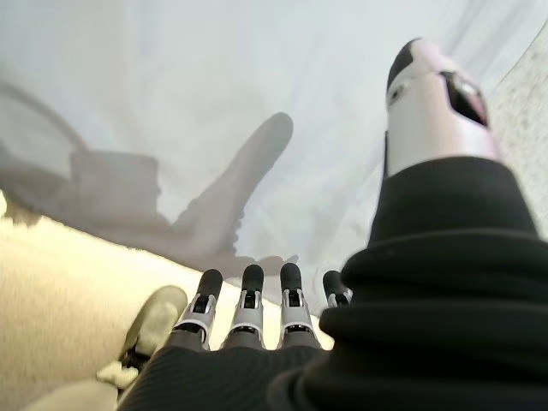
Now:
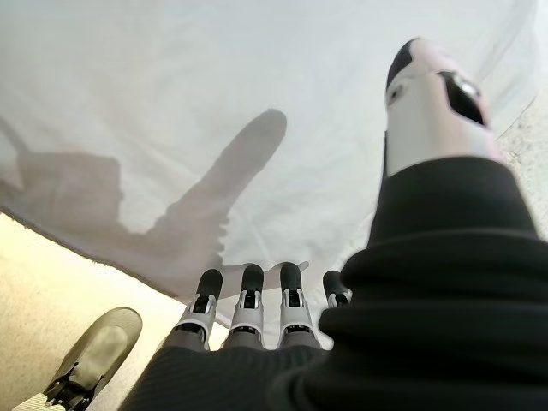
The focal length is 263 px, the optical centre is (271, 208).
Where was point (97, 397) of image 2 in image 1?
hidden
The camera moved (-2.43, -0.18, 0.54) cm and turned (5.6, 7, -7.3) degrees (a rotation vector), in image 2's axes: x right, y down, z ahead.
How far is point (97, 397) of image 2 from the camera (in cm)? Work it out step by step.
Same point in image 1: hidden, so can't triangulate
Estimated depth ≈ 34.1 cm
